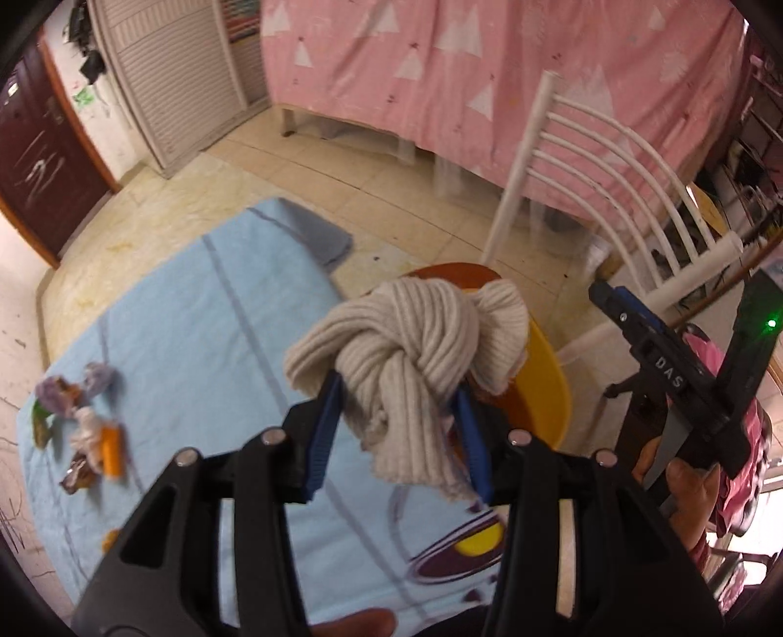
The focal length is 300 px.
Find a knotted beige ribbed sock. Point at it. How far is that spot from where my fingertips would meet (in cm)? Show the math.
Where the fingertips would meet: at (395, 389), depth: about 13.1 cm
Knotted beige ribbed sock: at (403, 343), depth: about 11.7 cm
Ahead = object depth - fingertip depth = 11.7 - 13.1 = -1.4 cm
Right of the fingertips: about 0.3 cm
Down from the fingertips: about -2.2 cm
Distance = sqrt(ahead^2 + right^2 + down^2) = sqrt((-1.4)^2 + 0.3^2 + (-2.2)^2) = 2.6 cm
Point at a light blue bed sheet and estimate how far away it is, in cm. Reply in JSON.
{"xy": [196, 341], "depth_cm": 21.4}
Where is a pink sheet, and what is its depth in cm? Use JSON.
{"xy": [447, 76], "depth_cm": 88.3}
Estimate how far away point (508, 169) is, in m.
1.022
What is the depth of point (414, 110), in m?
1.052
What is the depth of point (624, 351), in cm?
101.5
